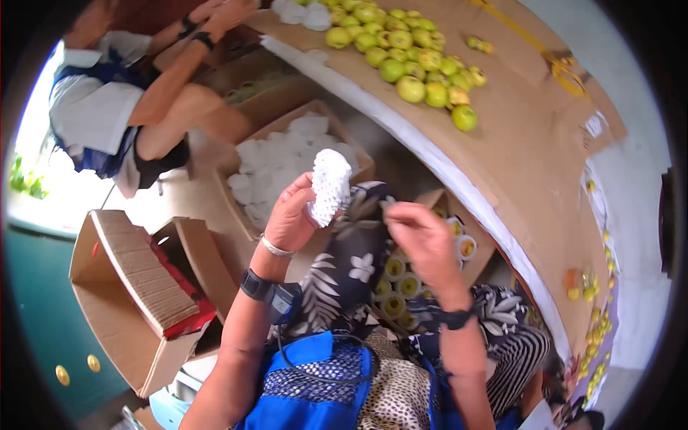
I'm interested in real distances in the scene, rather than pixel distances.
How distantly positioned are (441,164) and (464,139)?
3.99 inches

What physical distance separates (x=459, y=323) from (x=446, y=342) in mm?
57

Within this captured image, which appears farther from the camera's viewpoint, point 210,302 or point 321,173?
point 210,302

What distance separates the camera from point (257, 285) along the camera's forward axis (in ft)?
0.90

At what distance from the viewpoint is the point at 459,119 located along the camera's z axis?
0.42m

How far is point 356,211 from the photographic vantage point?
347mm

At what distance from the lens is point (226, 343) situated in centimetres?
27.5

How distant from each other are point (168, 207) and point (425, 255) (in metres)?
1.00

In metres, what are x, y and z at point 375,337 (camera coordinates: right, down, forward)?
(0.063, 0.219, 0.376)

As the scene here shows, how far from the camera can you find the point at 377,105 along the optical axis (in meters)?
0.43

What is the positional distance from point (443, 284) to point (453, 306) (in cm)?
4.6

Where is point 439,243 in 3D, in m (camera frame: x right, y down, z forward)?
(0.109, 0.023, 0.230)

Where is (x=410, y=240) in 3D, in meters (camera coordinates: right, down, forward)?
(0.078, 0.021, 0.240)

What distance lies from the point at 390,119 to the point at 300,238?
1.048ft

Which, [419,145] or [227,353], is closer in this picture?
[227,353]

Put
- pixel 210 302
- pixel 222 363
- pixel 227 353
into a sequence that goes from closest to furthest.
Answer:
pixel 222 363, pixel 227 353, pixel 210 302

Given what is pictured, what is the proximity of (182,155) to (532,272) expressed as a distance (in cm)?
108.3

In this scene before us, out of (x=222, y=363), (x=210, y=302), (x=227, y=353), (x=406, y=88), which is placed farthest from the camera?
(x=210, y=302)

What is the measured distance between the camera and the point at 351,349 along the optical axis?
0.26m

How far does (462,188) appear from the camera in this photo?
16.67 inches

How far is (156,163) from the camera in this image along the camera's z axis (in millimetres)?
493

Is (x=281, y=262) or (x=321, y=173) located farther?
(x=281, y=262)

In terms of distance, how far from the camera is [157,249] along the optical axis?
19.33 inches
